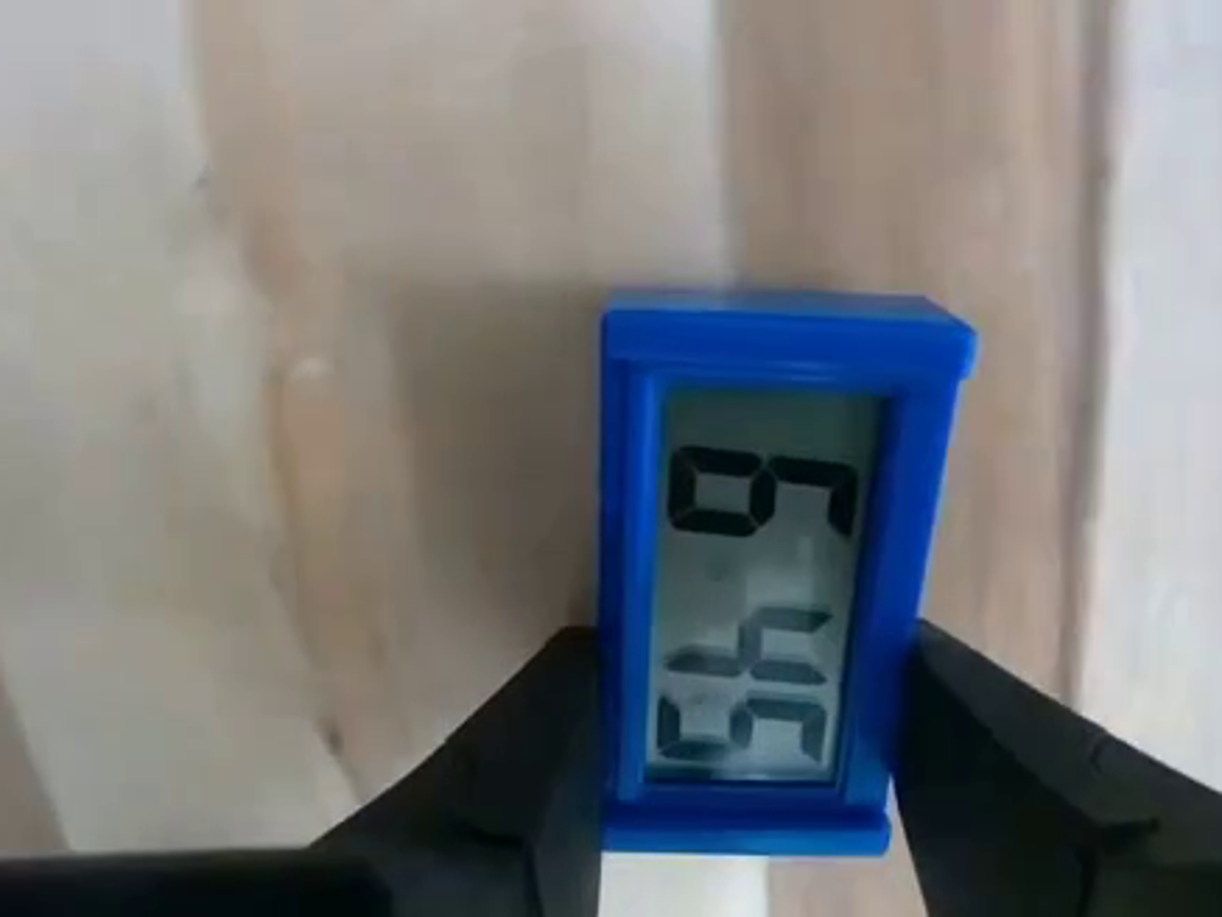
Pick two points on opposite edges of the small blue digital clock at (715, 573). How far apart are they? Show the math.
Physical size ≈ 3.2 cm
Edges: (599, 572), (923, 576)
Size in the image = sqrt((923 - 599)^2 + (576 - 572)^2) = 324 px
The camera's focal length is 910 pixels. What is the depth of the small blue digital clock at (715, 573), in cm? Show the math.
Distance = focal length * physical size / size in the image = 910 * 3.2 / 324 = 9.0 cm
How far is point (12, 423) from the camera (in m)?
0.097
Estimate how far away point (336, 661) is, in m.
0.112
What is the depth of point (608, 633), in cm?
9.3
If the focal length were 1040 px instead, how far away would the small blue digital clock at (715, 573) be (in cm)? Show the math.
Distance = focal length * physical size / size in the image = 1040 * 3.2 / 324 = 10.3 cm
